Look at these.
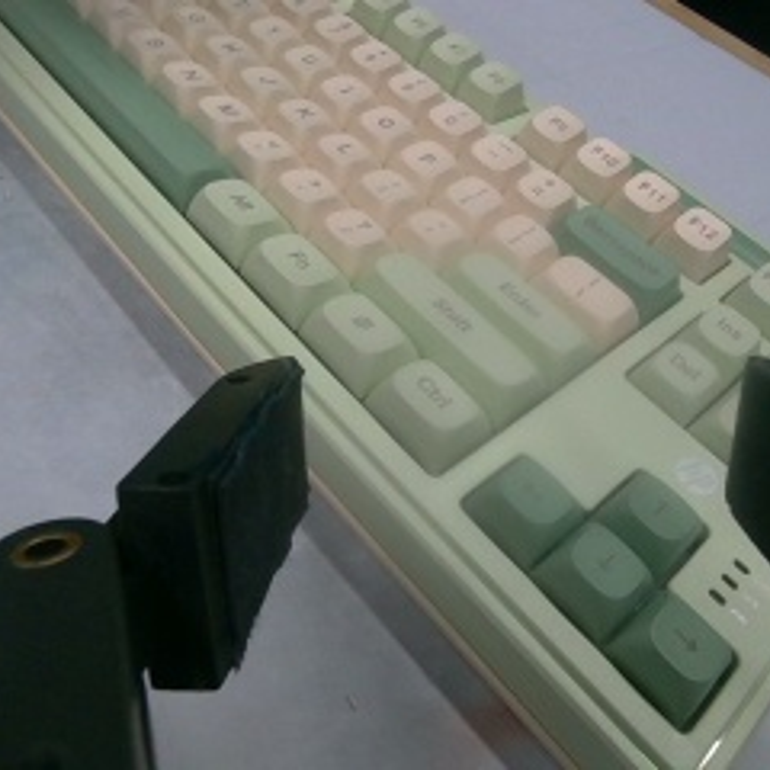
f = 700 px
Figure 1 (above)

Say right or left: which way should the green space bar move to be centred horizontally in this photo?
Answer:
right
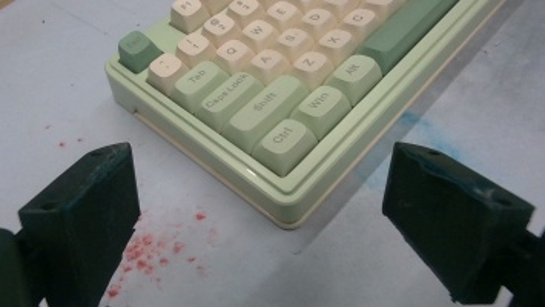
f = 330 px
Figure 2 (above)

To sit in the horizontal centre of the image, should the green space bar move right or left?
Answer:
left
